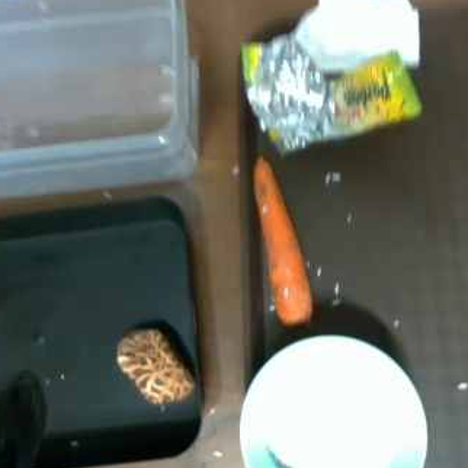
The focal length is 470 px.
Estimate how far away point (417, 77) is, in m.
0.406
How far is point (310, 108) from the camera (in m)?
0.390
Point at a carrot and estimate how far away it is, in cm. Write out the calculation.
Pixel: (284, 253)
Edge pixels: (261, 158), (298, 323)
Span in pixels = √((298 − 261)² + (323 − 158)²) = 169 px
True span ≈ 13.4 cm
Depth = focal length × true span ÷ span in pixels = 470 × 13.4 ÷ 169 = 37.3 cm
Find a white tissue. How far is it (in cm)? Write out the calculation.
Pixel: (361, 25)
Edge pixels: (300, 23), (417, 23)
Span in pixels = 417 − 300 = 117 px
True span ≈ 10.3 cm
Depth = focal length × true span ÷ span in pixels = 470 × 10.3 ÷ 117 = 41.4 cm
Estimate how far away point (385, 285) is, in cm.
36.7
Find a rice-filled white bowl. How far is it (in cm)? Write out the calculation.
Pixel: (332, 413)
Edge pixels: (241, 410), (422, 410)
Span in pixels = 422 − 241 = 181 px
True span ≈ 11.7 cm
Depth = focal length × true span ÷ span in pixels = 470 × 11.7 ÷ 181 = 30.4 cm
